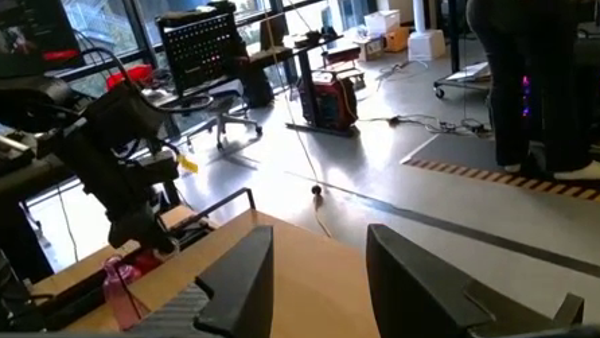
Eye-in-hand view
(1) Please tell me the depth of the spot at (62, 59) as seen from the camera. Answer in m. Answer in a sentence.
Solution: The range from the camera to the spot at (62, 59) is 1.057 m.
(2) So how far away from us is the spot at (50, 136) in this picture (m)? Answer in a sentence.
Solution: The spot at (50, 136) has a depth from the camera of 0.510 m.
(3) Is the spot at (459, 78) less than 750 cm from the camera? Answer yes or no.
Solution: Yes.
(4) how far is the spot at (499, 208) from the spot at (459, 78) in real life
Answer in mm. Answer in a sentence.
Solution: The straight-line distance between the spot at (459, 78) and the spot at (499, 208) is 1602 mm.
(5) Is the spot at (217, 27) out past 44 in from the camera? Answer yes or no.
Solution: Yes.
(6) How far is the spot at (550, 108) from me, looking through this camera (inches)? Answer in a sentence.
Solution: Along the camera's viewing axis, the spot at (550, 108) is 83.7 in out.
